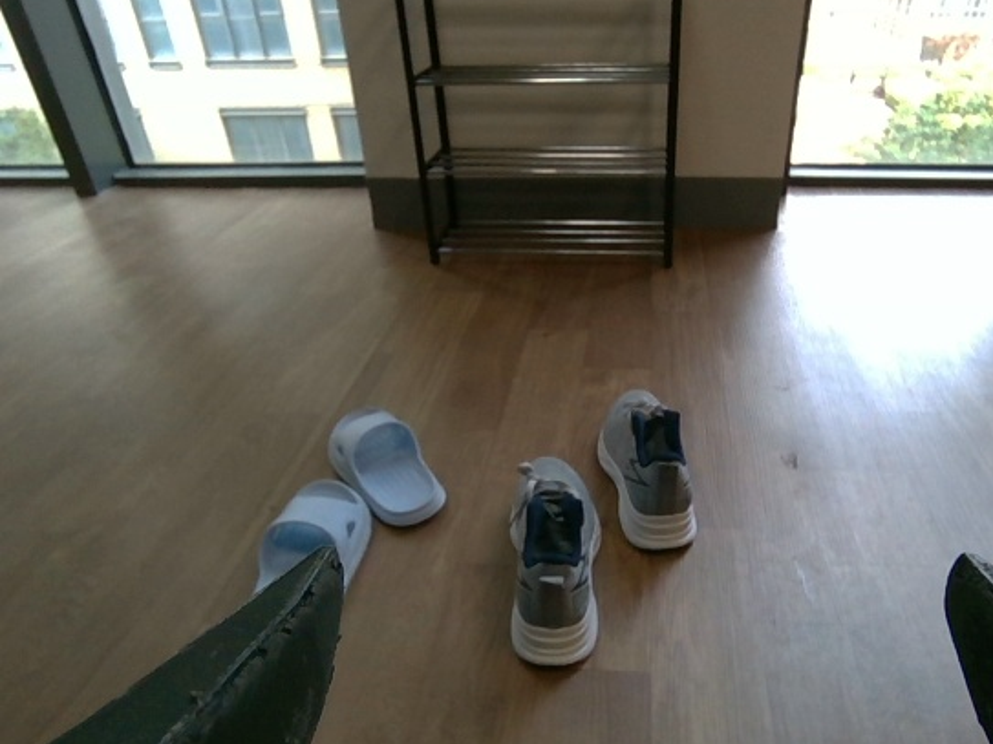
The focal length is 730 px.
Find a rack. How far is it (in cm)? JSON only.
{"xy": [640, 227], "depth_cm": 169.6}
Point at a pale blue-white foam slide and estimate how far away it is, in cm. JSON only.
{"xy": [375, 454], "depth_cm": 91.6}
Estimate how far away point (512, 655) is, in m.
0.714
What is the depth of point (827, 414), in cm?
104.4
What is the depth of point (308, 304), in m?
1.387
